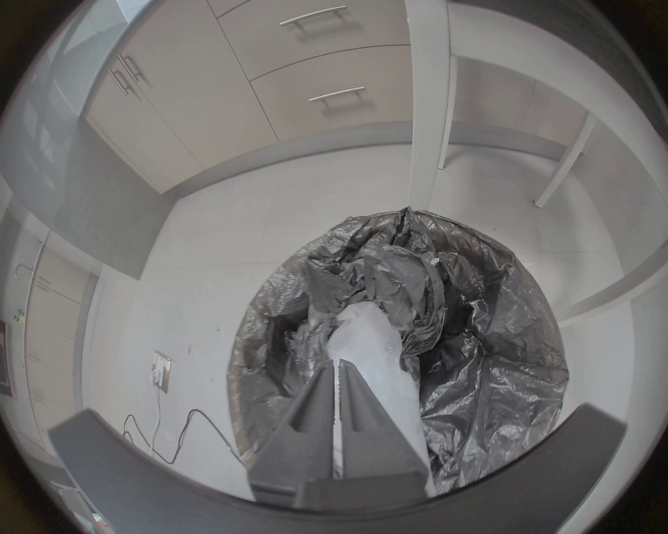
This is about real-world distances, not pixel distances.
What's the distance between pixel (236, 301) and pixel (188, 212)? I get 64 centimeters.
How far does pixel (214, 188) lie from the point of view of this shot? About 73 centimeters from the camera.
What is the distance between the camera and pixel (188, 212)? Close to 71 centimeters.
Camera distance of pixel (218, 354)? The camera is 38 centimeters from pixel (218, 354).
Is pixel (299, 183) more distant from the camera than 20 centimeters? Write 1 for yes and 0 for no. 1
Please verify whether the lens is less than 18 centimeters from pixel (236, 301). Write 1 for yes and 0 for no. 0
